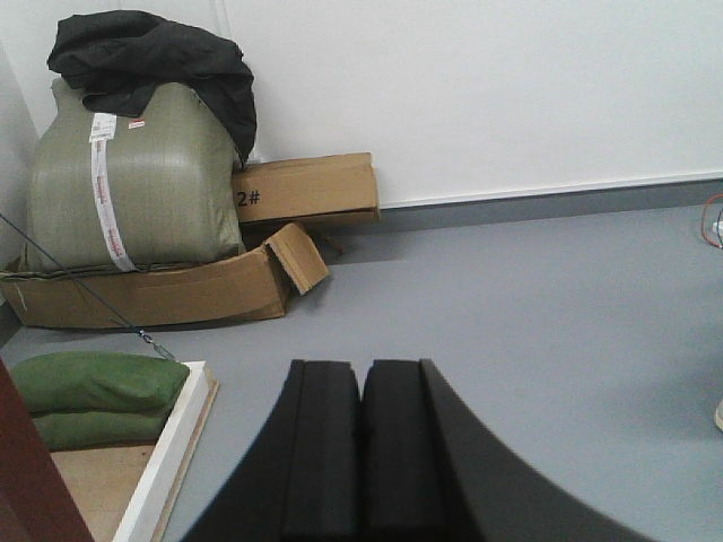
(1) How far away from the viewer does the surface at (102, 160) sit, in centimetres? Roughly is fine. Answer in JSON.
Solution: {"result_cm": 162}
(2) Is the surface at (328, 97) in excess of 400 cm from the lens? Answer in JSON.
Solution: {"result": false}
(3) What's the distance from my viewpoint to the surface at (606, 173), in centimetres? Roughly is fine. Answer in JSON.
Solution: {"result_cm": 210}
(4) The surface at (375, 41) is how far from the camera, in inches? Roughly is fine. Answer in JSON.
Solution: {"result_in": 75}
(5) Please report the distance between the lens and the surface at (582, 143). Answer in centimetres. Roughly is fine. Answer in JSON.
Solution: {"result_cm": 205}
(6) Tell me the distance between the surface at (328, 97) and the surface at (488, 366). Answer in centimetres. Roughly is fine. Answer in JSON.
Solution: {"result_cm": 111}
